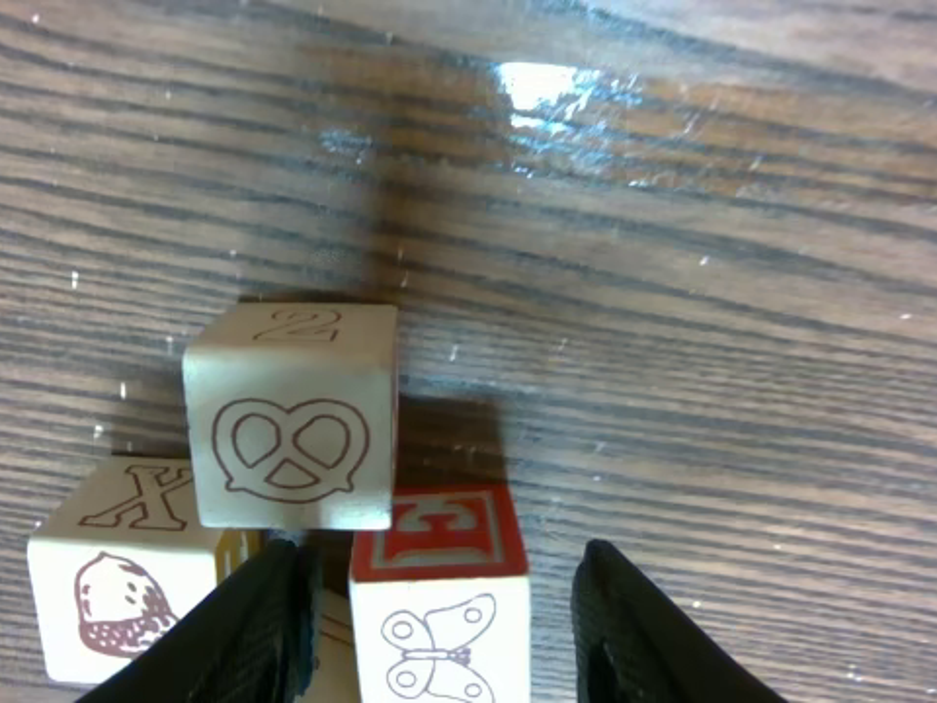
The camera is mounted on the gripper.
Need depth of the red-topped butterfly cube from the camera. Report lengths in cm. 10 centimetres
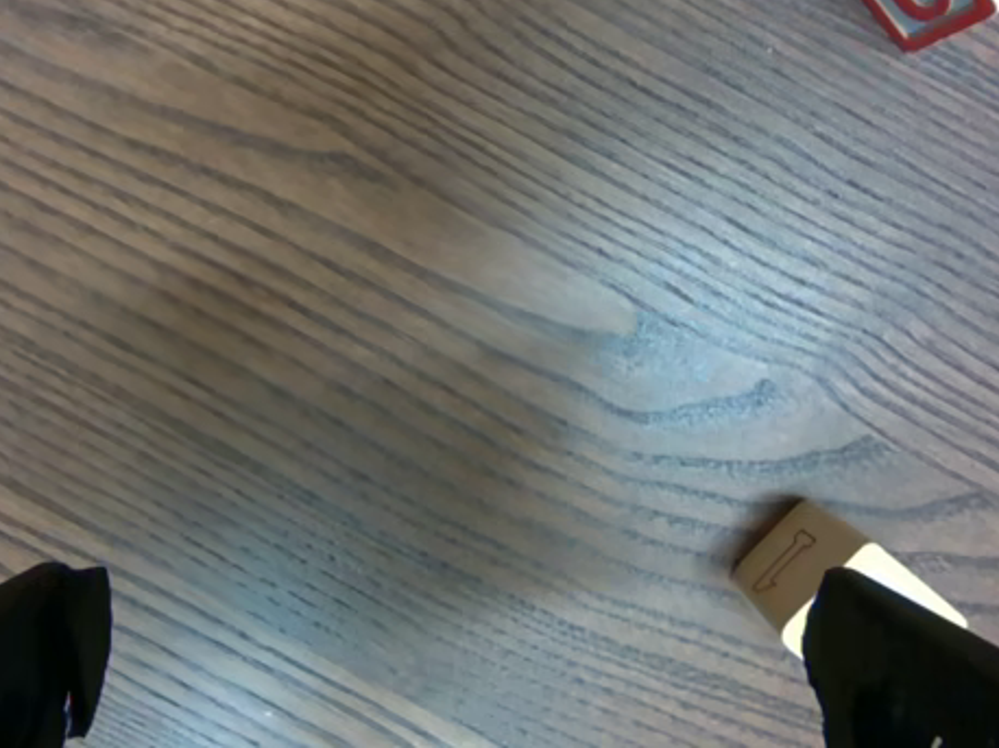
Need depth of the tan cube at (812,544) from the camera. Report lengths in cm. 16 centimetres
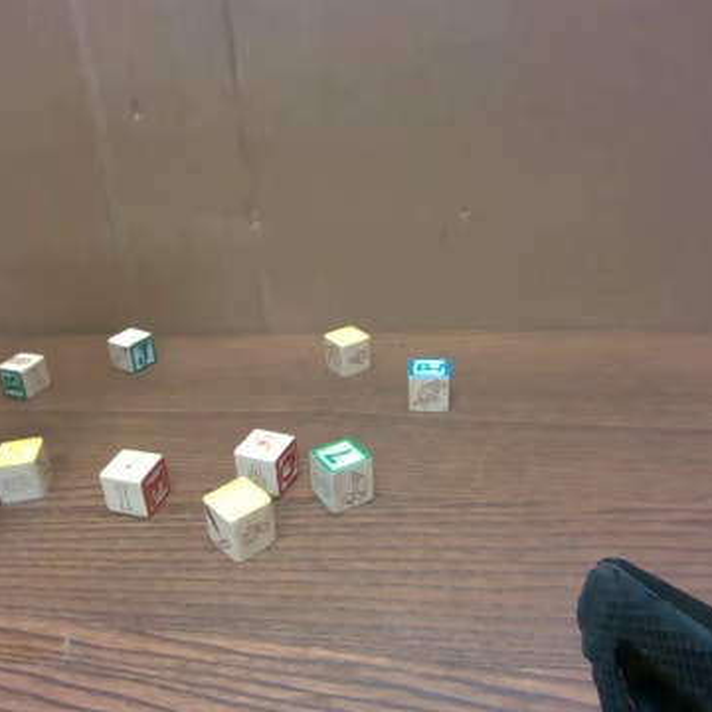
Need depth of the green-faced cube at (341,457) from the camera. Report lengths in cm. 39 centimetres
